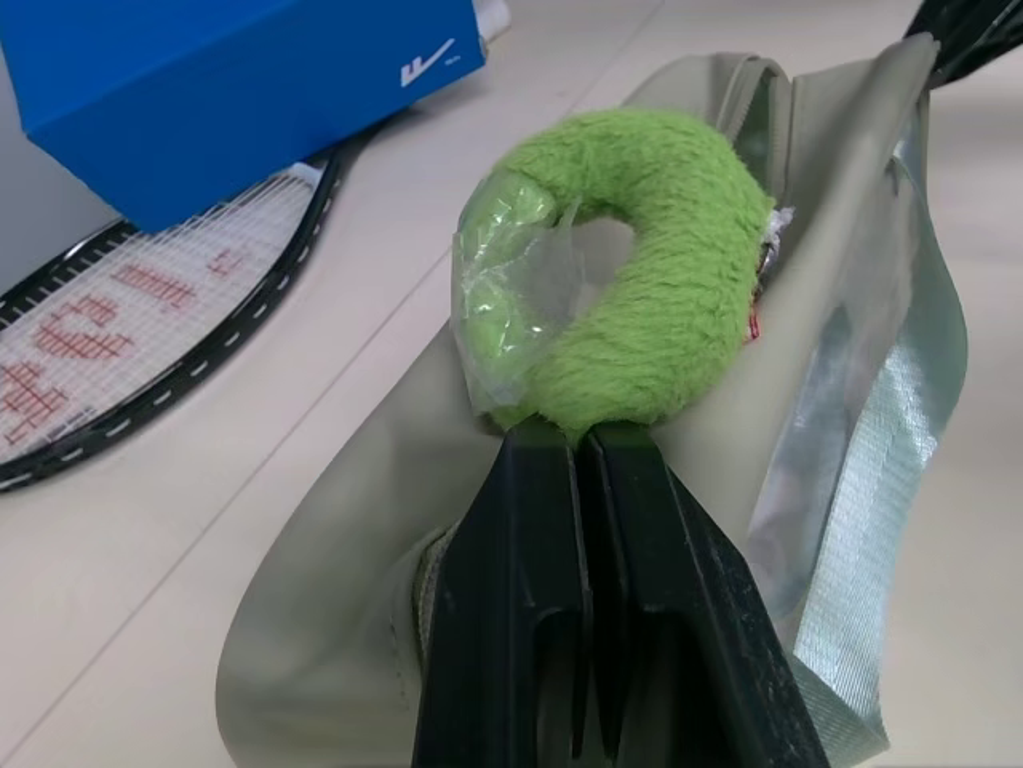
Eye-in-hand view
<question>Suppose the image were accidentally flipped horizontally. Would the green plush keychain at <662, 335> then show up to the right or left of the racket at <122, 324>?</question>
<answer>left</answer>
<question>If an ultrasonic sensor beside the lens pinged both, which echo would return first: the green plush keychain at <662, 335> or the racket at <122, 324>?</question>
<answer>the green plush keychain</answer>
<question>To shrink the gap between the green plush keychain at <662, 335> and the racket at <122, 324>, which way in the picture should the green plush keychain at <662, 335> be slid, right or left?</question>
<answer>left</answer>
